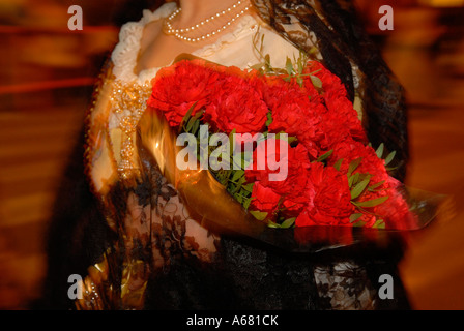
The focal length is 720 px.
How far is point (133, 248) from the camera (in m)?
1.01
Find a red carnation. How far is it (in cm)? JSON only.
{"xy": [181, 89], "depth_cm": 90.5}
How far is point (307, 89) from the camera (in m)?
0.96
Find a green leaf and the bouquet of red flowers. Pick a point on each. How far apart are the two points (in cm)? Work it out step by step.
Green leaf: at (371, 202), depth ≈ 90.4 cm
Bouquet of red flowers: at (281, 144), depth ≈ 87.9 cm
Difference across the image ≈ 13.5 cm
Depth difference = 90.4 − 87.9 = 2.5 cm
Total distance = √(difference across the image² + depth difference²) = √(13.5² + 2.5²) = 13.7 cm
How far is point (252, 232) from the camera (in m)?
0.87
